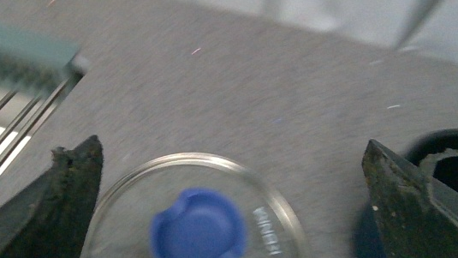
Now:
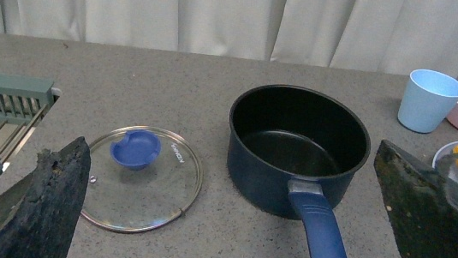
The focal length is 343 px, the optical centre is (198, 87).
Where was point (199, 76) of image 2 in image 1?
[295, 65]
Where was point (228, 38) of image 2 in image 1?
[344, 7]
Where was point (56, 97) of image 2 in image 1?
[79, 75]
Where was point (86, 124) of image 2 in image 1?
[117, 134]
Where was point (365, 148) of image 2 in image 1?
out of view
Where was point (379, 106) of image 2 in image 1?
out of view
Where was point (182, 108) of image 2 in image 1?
[270, 122]
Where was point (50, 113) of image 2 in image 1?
[67, 103]
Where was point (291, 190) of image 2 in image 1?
out of view
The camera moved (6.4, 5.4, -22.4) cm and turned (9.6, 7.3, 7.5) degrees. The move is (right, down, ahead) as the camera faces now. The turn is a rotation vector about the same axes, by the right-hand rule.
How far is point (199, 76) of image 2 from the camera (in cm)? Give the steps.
Match in image 1: (295, 65)
Lens distortion: small
Corrected for the turn = (295, 65) rotated by (-9.6, -7.3, -7.5) degrees = (249, 113)
Shift in x = 249 − 199 = 50 px
Pixels from centre = 249 − 198 = 51 px
Depth = (focal length × move right − pixels from centre × move ahead) / shift = (343 × 6.4 − 51 × (-22.4)) / 50 = (2195.2 − (-1142.4)) / 50 = 3337.6 / 50 = 66.8 cm
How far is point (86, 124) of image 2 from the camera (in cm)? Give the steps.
Match in image 1: (117, 134)
Lens distortion: small
Corrected for the turn = (117, 134) rotated by (-9.6, -7.3, -7.5) degrees = (76, 212)
Shift in y = 212 − 124 = 88 px
Pixels from centre = 212 − 87 = 125 px
Depth = (focal length × move down − pixels from centre × move ahead) / shift = (343 × 5.4 − 125 × (-22.4)) / 88 = (1852.2 − (-2800)) / 88 = 4652.2 / 88 = 52.9 cm
